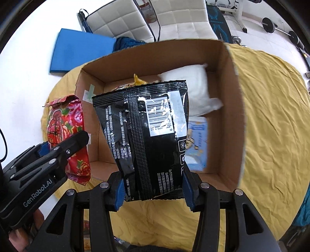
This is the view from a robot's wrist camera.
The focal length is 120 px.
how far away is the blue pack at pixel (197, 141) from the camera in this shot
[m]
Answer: 0.221
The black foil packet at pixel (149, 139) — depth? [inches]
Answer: 3.5
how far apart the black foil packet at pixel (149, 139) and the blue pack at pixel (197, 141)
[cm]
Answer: 15.8
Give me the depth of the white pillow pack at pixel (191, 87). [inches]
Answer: 8.3
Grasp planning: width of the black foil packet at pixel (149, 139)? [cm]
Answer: 6.2
